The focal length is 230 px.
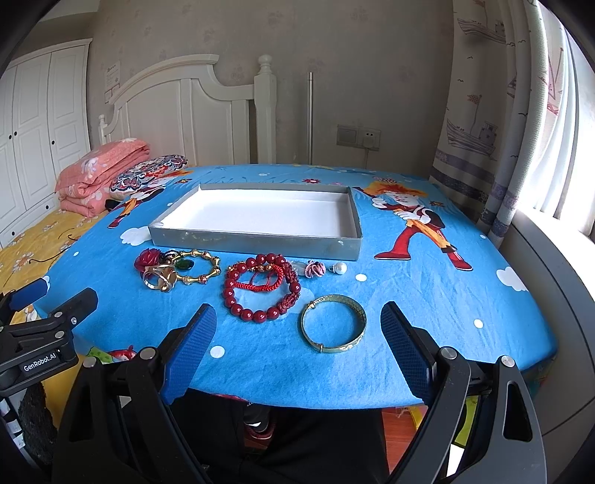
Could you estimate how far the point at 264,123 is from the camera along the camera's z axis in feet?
2.747

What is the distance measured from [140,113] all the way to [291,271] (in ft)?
4.857

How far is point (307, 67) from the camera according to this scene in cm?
71.8

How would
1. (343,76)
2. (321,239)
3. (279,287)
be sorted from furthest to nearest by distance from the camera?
(343,76), (321,239), (279,287)

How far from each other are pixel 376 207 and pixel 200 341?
380 mm

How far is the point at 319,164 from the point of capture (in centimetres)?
93.2

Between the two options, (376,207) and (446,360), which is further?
(376,207)

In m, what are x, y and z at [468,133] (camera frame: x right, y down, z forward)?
(0.445, -0.297, 0.430)

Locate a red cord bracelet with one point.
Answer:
[260, 285]

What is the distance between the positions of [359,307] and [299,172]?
0.433 meters

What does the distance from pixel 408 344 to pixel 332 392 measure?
0.097m

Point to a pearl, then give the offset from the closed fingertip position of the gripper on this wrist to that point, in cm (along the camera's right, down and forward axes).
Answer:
(340, 267), offset (4.4, -1.3, 11.9)

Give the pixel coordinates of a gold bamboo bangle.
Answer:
(203, 277)

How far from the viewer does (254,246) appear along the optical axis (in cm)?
27.3

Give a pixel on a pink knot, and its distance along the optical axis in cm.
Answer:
(315,268), 23.6 cm

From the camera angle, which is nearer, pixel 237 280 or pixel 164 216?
pixel 237 280

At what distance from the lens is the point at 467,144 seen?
442 millimetres

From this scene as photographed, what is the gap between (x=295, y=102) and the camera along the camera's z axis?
32.08 inches

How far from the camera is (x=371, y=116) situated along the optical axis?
76.3 cm

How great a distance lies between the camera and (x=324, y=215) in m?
0.361

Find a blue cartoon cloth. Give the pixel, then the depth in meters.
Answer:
(428, 298), 0.217 meters

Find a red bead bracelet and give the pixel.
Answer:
[260,315]

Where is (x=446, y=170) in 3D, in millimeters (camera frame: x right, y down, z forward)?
(416, -213, 529)
